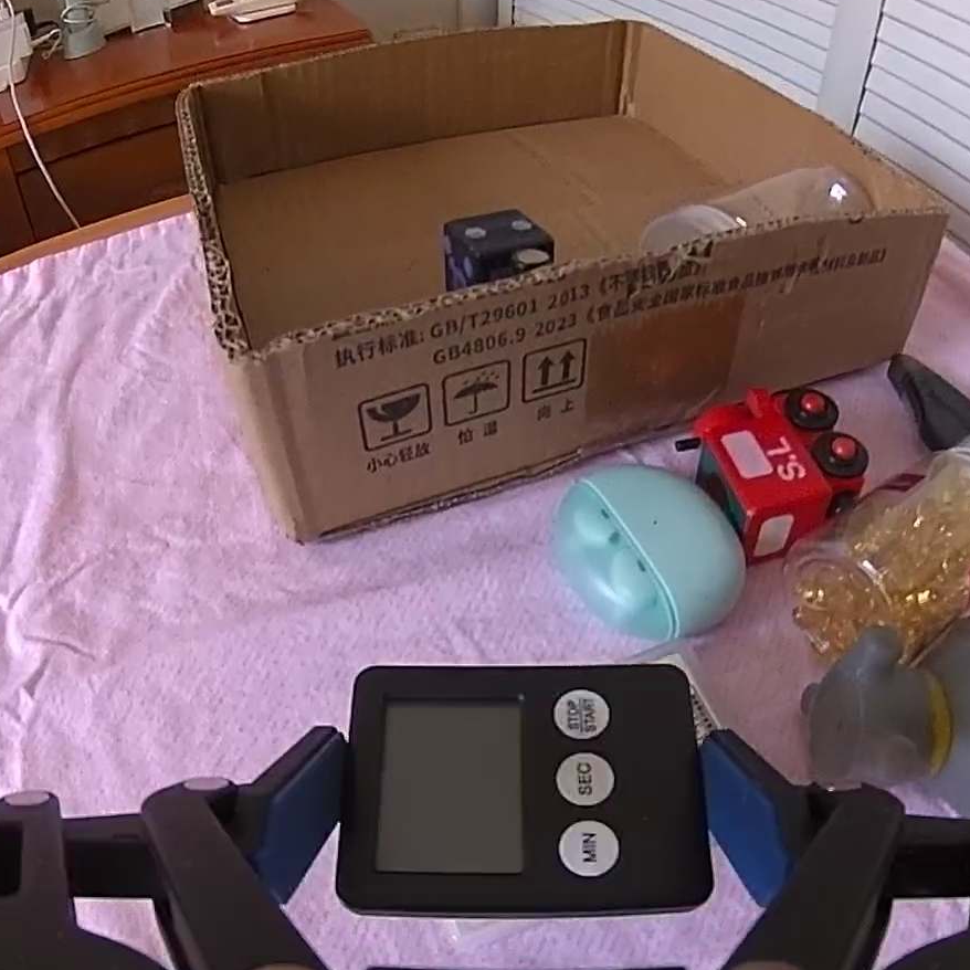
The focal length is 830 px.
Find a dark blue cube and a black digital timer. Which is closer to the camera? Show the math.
Dark blue cube: at (497, 250), depth ≈ 24.1 cm
Black digital timer: at (525, 786), depth ≈ 13.7 cm
Comparison: 13.7 < 24.1
Closer to the camera: black digital timer
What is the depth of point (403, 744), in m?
0.142
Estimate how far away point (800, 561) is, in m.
0.217
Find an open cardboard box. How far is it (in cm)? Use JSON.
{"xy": [580, 360], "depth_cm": 23.5}
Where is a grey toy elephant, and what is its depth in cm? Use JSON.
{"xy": [939, 714], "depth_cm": 17.8}
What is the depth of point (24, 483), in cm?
26.4
